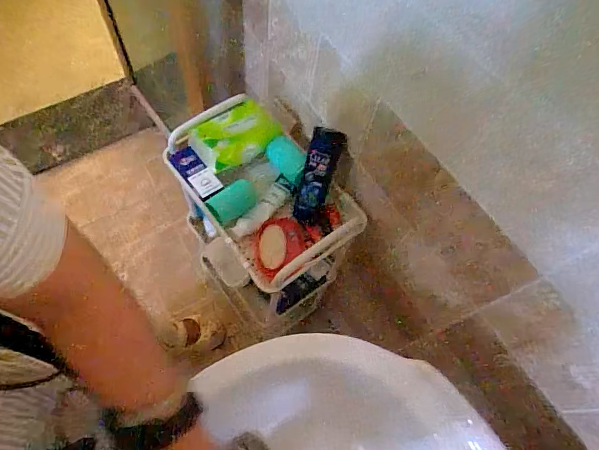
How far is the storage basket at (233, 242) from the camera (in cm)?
73.3
